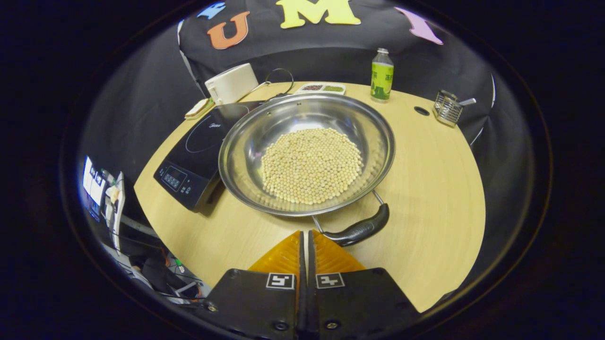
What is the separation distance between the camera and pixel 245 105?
1.214ft

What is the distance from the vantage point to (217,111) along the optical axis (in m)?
0.38

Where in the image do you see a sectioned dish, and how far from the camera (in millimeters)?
(322, 88), 450 millimeters

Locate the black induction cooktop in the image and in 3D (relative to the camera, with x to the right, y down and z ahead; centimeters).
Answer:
(199, 146), at (-25.2, -7.4, 29.2)

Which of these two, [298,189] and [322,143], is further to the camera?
[322,143]

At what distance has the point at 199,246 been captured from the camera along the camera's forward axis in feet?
0.68

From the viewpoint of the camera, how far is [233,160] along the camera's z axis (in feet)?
0.77

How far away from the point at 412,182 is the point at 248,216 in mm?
300

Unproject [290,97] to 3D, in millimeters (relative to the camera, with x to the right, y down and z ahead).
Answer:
(-31, -189, 290)

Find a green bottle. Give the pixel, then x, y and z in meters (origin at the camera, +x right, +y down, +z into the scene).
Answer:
[382,75], at (0.217, -0.313, 0.293)

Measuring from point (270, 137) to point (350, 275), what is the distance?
11.79 inches

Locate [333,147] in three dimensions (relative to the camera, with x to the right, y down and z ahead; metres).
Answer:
(0.055, -0.056, 0.273)

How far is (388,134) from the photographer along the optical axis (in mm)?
196

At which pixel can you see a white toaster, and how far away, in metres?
[231,82], 0.442 metres

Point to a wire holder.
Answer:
[446, 108]

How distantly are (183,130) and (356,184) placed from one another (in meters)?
0.70

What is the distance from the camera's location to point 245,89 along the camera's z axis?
52.5 centimetres

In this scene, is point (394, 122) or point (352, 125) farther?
point (394, 122)

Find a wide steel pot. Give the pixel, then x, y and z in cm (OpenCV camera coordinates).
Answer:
[307,156], at (0.5, -3.6, 27.1)

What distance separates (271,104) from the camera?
29.0 centimetres

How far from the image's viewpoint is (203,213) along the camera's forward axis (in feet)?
0.81

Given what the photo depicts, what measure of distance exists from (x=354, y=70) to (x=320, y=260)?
0.74 m

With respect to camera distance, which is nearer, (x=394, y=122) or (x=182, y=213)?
(x=182, y=213)
